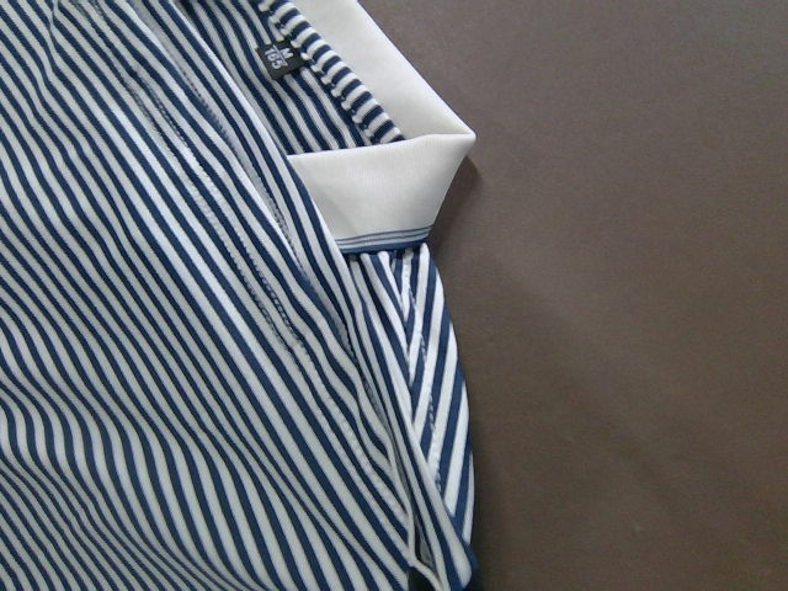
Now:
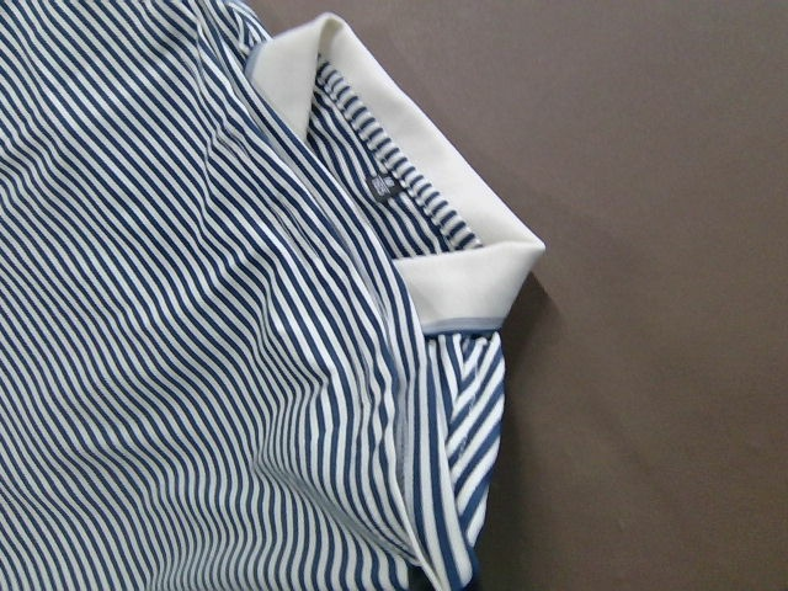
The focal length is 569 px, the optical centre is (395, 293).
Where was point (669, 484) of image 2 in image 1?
[689, 469]
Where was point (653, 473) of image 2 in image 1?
[669, 456]
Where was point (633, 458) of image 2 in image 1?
[644, 437]
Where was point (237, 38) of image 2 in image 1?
out of view
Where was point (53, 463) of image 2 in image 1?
out of view
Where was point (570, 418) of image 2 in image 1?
[564, 388]
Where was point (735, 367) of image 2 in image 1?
[767, 320]
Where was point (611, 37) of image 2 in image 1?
out of view
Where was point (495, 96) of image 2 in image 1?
out of view
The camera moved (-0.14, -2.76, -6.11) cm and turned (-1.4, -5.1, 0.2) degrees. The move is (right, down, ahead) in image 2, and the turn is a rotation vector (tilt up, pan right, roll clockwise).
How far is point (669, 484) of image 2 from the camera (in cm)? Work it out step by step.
In image 1: (689, 469)
Lens distortion: small
With the camera's turn undone = (689, 469) rotated by (1.4, 5.1, -0.2) degrees = (755, 461)
Shift in x = 755 - 669 = 86 px
Pixels from centre = 755 - 395 = 360 px
Depth = (focal length × move right - pixels from centre × move ahead) / shift = (569 × (-0.14) - 360 × (-6.11)) / 86 = (-79.66 - (-2199.6)) / 86 = 2119.94 / 86 = 24.7 cm
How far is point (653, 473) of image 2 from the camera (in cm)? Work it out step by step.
In image 1: (669, 456)
Lens distortion: small
With the camera's turn undone = (669, 456) rotated by (1.4, 5.1, -0.2) degrees = (733, 448)
Shift in x = 733 - 653 = 80 px
Pixels from centre = 733 - 395 = 338 px
Depth = (focal length × move right - pixels from centre × move ahead) / shift = (569 × (-0.14) - 338 × (-6.11)) / 80 = (-79.66 - (-2065.18)) / 80 = 1985.52 / 80 = 24.8 cm
